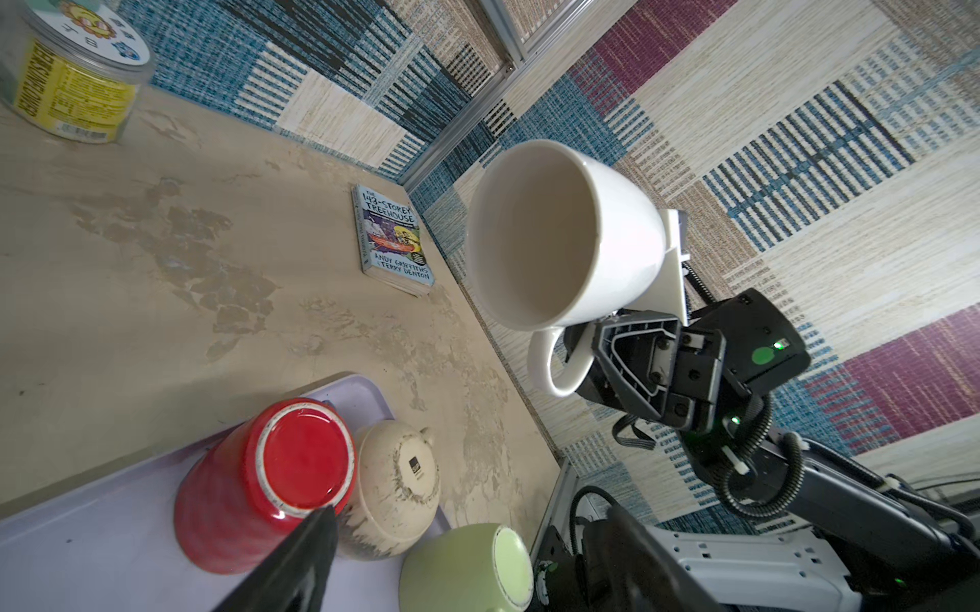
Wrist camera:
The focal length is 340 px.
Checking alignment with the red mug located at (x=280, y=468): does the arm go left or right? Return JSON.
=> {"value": "left"}
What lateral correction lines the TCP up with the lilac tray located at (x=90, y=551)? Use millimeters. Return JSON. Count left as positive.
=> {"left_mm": 215}
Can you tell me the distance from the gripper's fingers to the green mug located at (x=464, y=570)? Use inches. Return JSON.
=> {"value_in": 10.1}
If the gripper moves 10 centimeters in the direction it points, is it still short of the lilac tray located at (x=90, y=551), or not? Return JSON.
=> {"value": false}
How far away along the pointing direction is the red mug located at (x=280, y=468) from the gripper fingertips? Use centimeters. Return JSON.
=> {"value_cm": 8.7}
